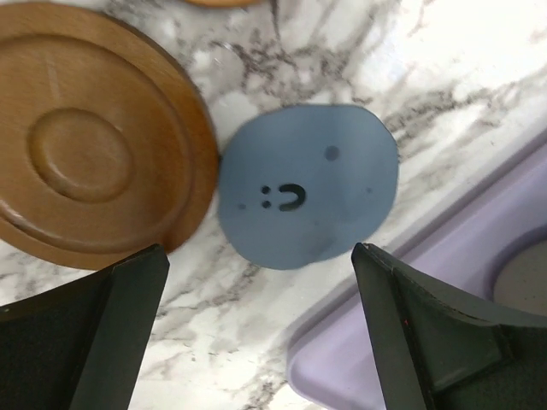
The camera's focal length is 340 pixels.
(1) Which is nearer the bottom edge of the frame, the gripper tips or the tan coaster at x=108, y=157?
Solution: The gripper tips are closer to the bottom edge than the tan coaster at x=108, y=157.
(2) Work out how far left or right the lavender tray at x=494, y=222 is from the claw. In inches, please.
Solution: That's 4.7 in right.
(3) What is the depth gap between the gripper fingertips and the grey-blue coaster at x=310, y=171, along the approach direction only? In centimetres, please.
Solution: It's 2.8 cm.
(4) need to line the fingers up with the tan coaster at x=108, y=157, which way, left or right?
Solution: The tan coaster at x=108, y=157? left.
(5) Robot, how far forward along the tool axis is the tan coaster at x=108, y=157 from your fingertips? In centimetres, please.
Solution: I'd say 2.3 cm.
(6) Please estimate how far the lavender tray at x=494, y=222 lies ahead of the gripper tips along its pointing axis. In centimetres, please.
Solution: Around 2.2 cm forward.
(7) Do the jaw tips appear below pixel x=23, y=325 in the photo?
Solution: No.
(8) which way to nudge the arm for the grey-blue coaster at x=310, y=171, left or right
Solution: Right, I think.
